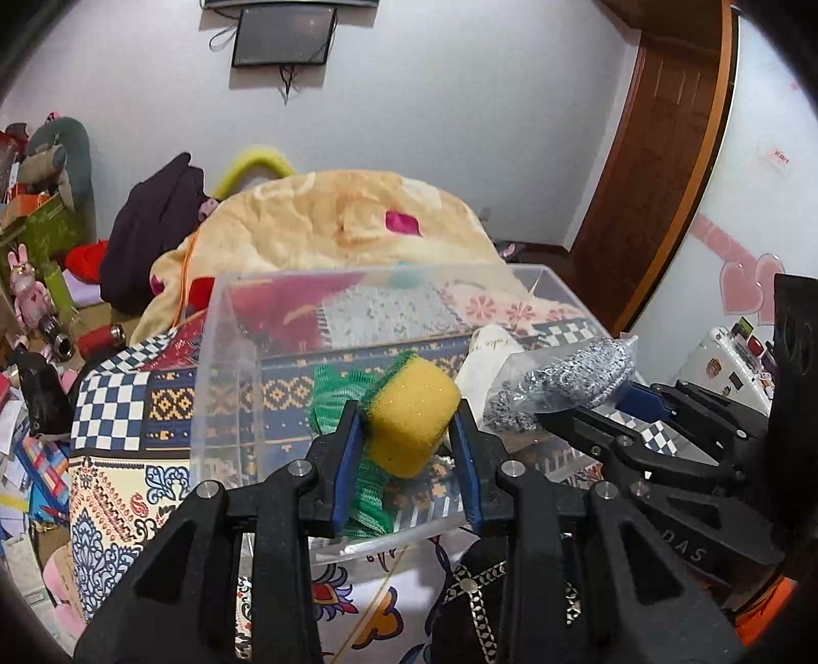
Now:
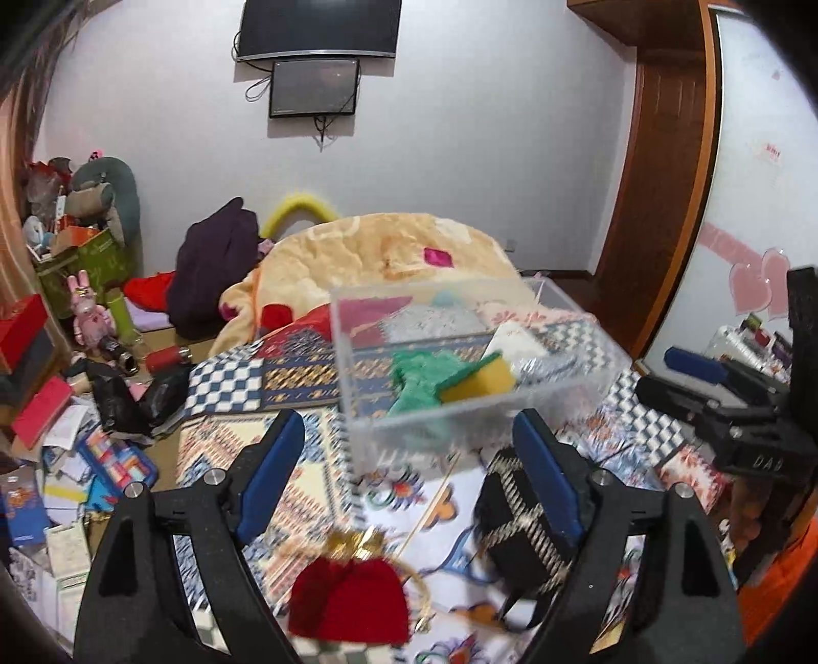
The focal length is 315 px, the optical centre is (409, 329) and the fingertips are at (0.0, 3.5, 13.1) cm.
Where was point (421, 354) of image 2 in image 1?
[354, 377]
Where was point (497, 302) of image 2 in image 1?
[472, 286]
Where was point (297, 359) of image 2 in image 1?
[193, 372]
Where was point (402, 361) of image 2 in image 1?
[322, 392]
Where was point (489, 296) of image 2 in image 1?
[461, 277]
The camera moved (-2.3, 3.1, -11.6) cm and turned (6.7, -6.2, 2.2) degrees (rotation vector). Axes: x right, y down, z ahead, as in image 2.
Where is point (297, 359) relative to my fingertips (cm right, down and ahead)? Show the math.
Same point in image 1: (193, 372)
Lens distortion: too large to triangulate
Depth by eye ≈ 32.3 cm
Right of the camera ≈ -12.1 cm
Down from the camera ≈ 3.2 cm
Offset = (right, down, depth) - fingertips = (-12.1, 3.2, 32.3) - (0.0, 3.5, 13.1) = (-12.1, -0.3, 19.2) cm
If I closed now, would that point be between the fingertips? no
